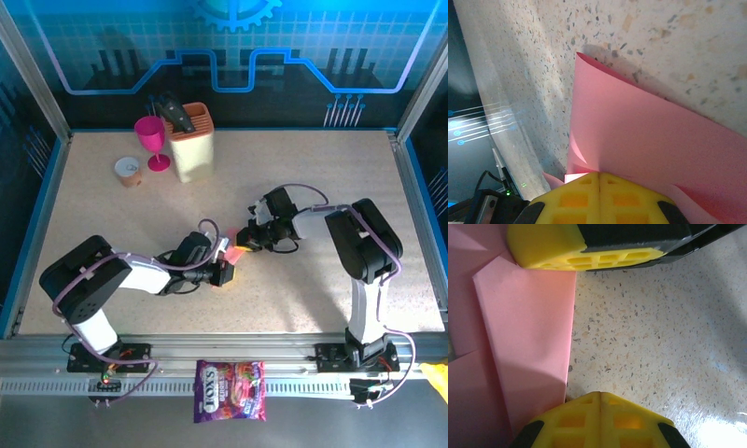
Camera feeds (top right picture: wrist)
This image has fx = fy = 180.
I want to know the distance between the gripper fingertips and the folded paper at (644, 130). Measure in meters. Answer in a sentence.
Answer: The distance separating the folded paper at (644, 130) from the fingertips is 0.046 meters.
